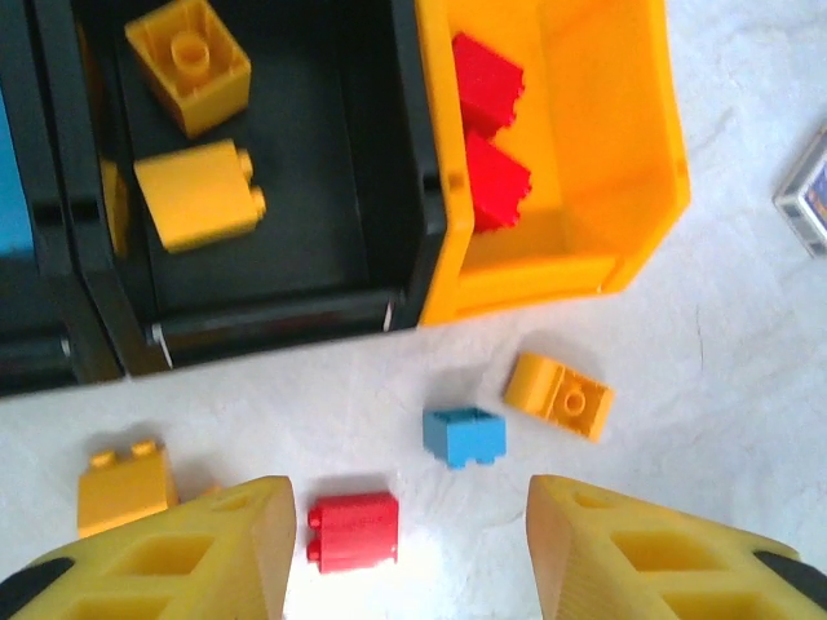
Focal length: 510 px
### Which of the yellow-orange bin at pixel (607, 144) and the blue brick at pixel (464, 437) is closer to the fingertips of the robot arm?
blue brick

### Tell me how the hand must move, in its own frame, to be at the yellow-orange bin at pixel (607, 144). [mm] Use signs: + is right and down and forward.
(104, -36, 205)

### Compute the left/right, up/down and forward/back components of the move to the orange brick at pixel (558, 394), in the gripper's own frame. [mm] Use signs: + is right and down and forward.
(83, 89, 160)

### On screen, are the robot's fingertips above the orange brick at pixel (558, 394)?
no

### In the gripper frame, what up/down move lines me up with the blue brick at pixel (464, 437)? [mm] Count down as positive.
88

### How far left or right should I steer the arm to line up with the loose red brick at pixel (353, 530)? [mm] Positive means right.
-26

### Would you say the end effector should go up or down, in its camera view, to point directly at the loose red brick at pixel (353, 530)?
down

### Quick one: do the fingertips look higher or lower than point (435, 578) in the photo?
higher

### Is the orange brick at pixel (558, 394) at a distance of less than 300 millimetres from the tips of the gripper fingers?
yes

